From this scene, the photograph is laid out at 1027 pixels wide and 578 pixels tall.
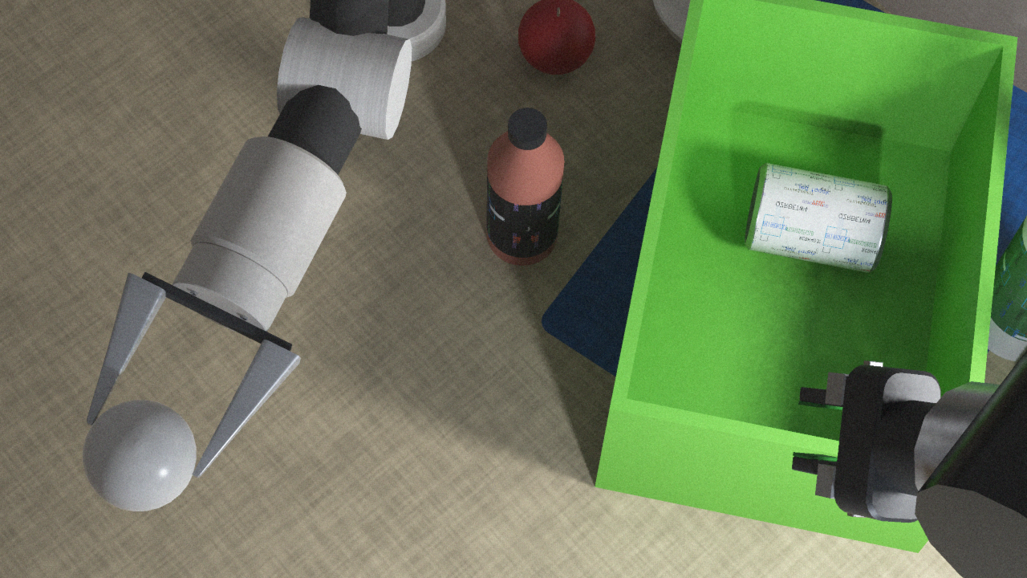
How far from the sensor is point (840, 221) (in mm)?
1396

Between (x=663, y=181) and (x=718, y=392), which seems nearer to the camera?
(x=663, y=181)

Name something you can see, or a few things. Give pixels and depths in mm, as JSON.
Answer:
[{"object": "ball", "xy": [139, 455], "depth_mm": 993}]

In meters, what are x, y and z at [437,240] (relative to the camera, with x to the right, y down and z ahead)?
(-0.065, -0.041, 1.464)

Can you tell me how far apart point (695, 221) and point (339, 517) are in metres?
0.396

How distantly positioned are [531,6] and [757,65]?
8.22 inches

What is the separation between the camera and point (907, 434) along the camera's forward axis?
0.926 metres

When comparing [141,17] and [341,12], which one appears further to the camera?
[141,17]

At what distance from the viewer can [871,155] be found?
1504 mm

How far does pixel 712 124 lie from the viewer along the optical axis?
1.515 meters

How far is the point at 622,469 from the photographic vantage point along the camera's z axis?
132.1 centimetres

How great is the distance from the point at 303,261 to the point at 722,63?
0.531 metres

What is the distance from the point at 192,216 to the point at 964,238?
644 millimetres

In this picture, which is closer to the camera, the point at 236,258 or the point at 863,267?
the point at 236,258

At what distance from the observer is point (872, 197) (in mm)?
1402

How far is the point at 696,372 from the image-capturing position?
1.412 meters

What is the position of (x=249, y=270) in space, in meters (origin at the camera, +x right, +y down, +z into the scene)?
(-0.160, -0.011, 1.038)

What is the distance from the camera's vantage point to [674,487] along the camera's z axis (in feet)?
4.377
